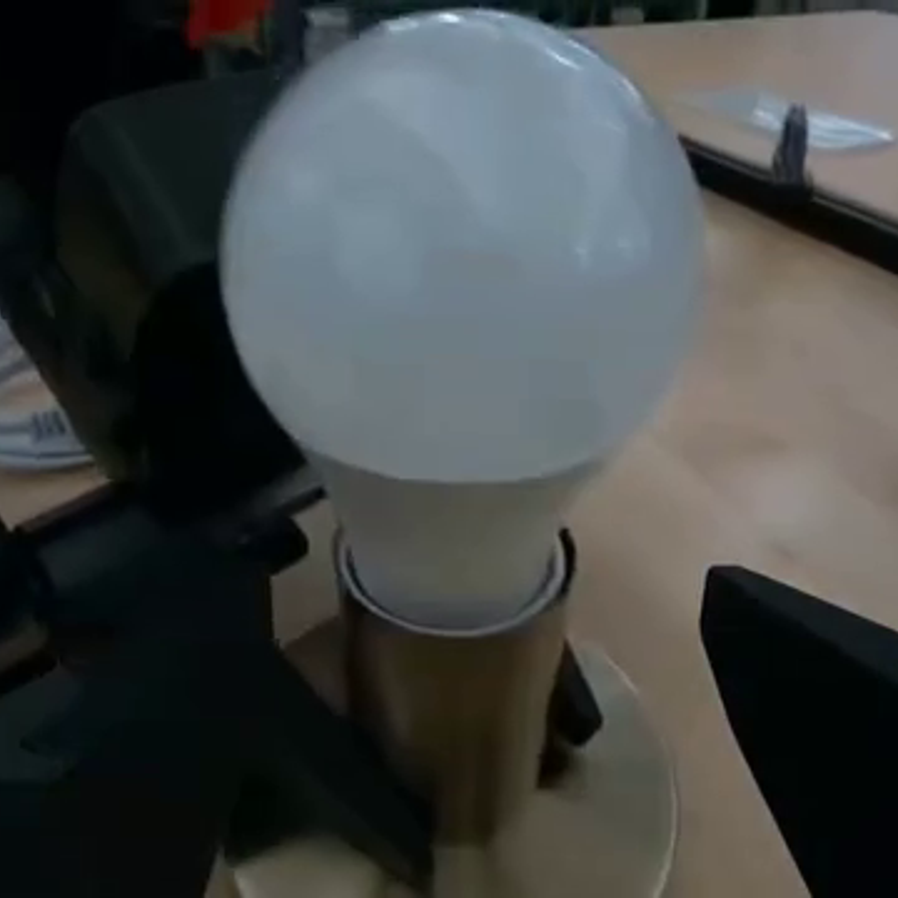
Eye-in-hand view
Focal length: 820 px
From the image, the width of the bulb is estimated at 5.7 cm.
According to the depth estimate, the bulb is 8.6 cm from the camera.
